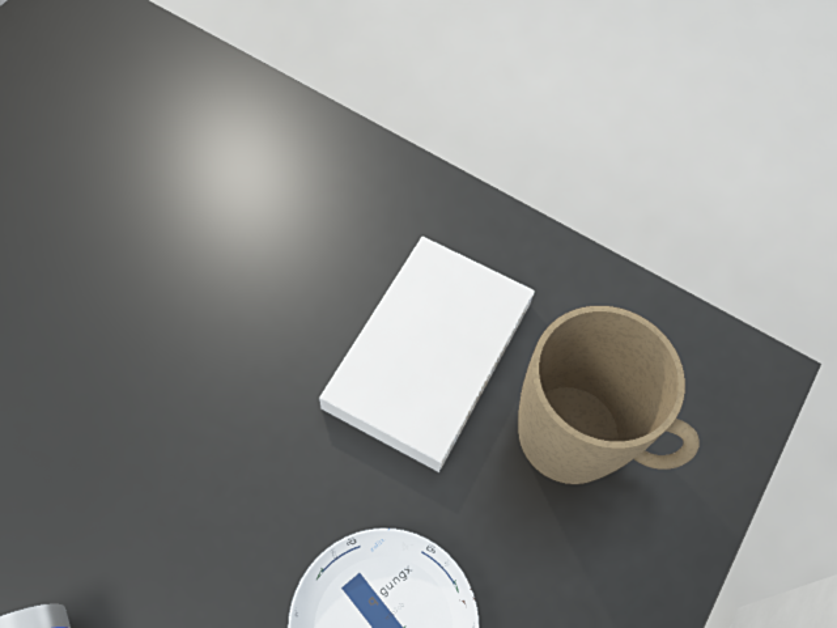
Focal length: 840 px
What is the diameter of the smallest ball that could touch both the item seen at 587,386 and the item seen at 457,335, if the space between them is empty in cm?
3.0 cm
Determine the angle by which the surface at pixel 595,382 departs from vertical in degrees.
8°
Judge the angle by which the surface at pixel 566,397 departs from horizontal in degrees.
0°
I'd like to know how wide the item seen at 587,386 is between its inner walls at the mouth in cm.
9.0 cm
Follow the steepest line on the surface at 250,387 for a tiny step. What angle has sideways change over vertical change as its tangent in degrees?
90°
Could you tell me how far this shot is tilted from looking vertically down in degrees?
27°
